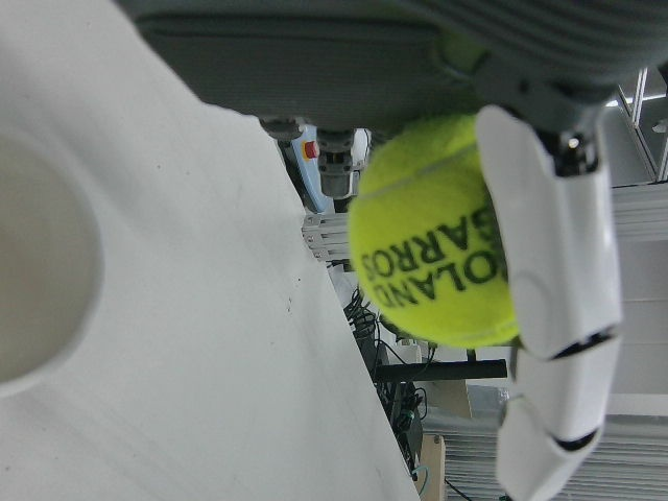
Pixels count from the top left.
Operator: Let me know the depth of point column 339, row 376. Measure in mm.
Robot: 766 millimetres
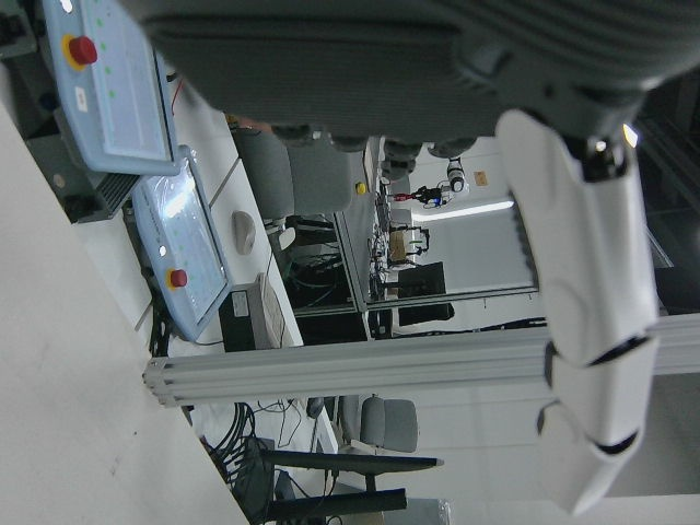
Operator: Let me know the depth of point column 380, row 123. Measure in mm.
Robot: 95 millimetres
